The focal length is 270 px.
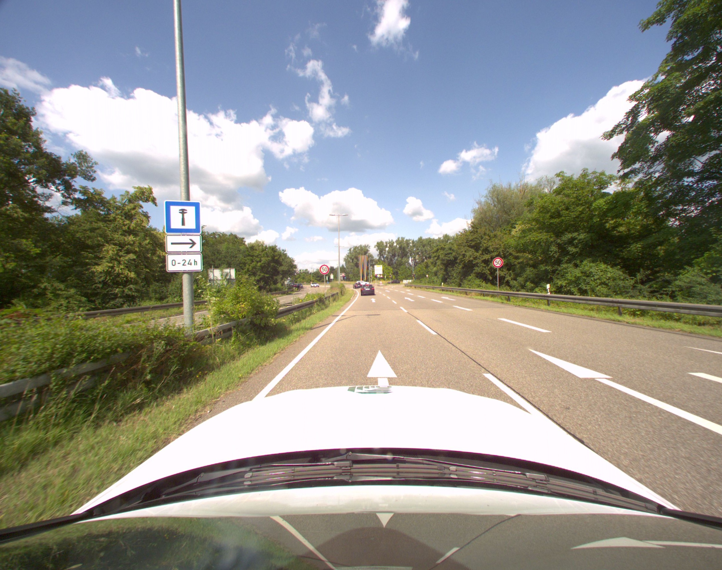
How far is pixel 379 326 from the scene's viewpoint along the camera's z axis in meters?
9.47

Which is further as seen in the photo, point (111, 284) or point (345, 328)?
point (111, 284)

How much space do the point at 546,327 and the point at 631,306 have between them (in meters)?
3.58

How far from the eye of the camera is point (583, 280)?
587 inches

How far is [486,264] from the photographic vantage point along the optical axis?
3048cm

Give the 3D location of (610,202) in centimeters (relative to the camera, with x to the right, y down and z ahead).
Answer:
(1324, -432, 1462)

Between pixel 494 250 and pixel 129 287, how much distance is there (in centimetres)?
3558

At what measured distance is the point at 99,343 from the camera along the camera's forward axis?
9.93 feet

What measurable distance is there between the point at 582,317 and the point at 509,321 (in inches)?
139

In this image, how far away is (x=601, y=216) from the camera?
17.1 m

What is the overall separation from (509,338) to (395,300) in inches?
644

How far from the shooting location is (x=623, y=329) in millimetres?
8237

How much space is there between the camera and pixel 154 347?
3.70 m

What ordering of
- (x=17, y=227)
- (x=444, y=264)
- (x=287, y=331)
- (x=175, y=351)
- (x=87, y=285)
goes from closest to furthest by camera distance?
(x=175, y=351)
(x=287, y=331)
(x=87, y=285)
(x=17, y=227)
(x=444, y=264)

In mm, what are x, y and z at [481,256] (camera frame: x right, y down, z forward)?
(13336, -3058, 31179)

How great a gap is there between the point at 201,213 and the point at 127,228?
26438mm

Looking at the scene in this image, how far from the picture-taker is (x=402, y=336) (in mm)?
7657

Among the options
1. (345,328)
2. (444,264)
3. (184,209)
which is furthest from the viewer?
(444,264)

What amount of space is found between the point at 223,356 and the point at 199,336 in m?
0.60

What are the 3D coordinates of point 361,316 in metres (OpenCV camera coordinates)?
(-0.20, 1.54, 12.85)

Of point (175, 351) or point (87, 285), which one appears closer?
point (175, 351)

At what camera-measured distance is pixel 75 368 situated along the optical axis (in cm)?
277

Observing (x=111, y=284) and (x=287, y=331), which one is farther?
(x=111, y=284)
